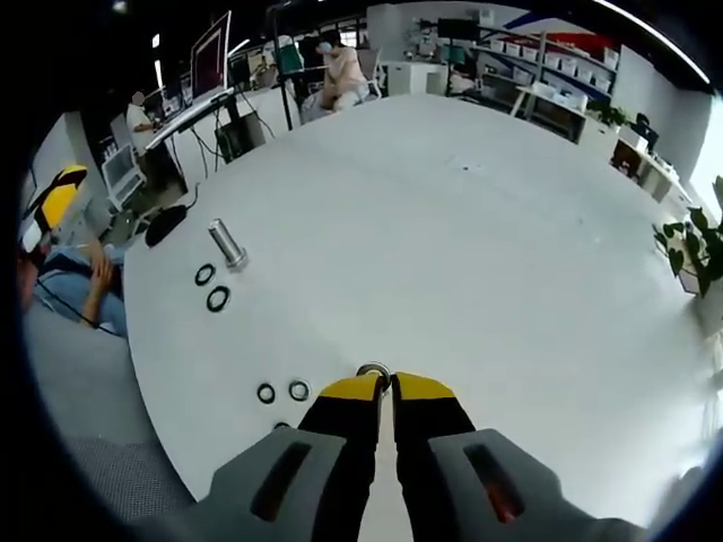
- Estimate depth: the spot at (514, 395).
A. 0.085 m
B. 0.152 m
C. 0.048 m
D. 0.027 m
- B.
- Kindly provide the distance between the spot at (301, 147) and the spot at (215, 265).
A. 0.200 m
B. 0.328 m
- B.
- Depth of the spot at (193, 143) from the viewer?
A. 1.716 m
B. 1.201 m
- B.
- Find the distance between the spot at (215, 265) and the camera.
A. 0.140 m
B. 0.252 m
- B.
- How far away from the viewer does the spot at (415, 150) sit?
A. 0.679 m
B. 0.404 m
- B.
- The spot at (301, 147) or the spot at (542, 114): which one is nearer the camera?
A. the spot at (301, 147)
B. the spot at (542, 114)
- A.
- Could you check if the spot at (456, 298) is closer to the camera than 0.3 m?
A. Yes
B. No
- A.
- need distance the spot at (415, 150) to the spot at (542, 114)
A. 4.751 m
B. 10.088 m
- A.
